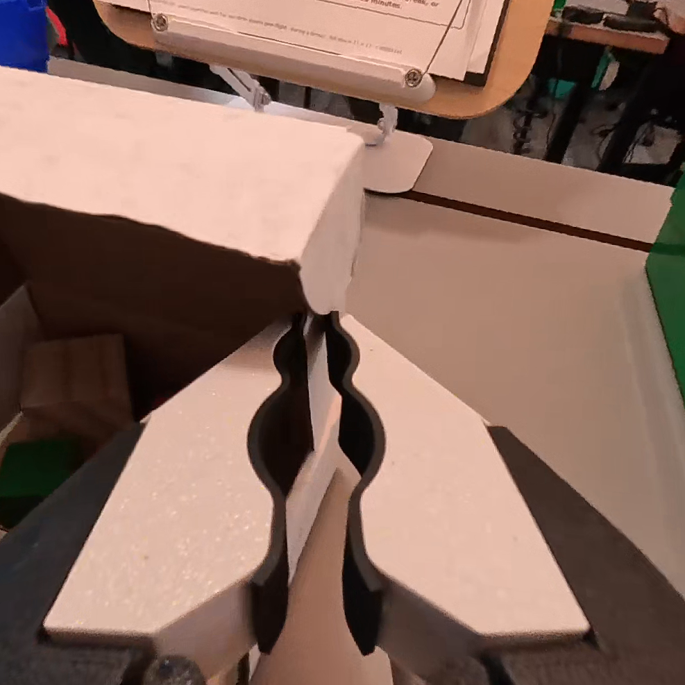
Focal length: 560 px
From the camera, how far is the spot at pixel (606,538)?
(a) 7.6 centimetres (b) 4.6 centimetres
(a)

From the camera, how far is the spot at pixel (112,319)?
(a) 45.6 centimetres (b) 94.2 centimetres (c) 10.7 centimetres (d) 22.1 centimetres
(d)

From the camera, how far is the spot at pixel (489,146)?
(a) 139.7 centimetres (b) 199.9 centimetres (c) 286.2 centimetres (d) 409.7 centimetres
(c)

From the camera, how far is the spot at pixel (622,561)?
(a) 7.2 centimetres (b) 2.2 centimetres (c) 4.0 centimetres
(a)

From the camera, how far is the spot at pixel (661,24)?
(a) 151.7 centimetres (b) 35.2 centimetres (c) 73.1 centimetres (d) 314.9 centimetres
(a)

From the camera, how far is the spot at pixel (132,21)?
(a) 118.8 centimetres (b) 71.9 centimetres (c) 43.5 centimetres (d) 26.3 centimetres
(c)

